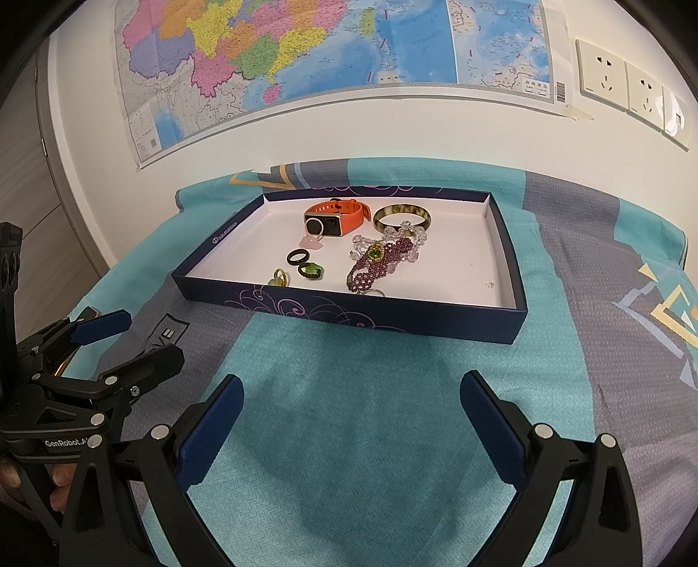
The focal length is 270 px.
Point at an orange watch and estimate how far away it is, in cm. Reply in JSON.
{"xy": [335, 217], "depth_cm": 25.7}
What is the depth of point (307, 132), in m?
0.35
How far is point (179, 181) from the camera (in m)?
0.50
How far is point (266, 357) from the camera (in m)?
0.18
